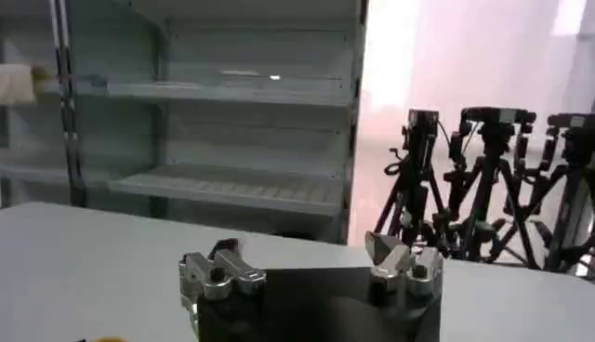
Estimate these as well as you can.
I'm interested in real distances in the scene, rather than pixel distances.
The vector from point (x=378, y=169) to point (x=143, y=67) has a length of one hundred fourteen centimetres.
Depth comparison of point (x=429, y=104) and point (x=70, y=257): the farther is point (x=429, y=104).
The camera is separated from point (x=303, y=206) by one hundred five centimetres.
The range from the camera to point (x=143, y=67) is one hundred thirty-four centimetres.
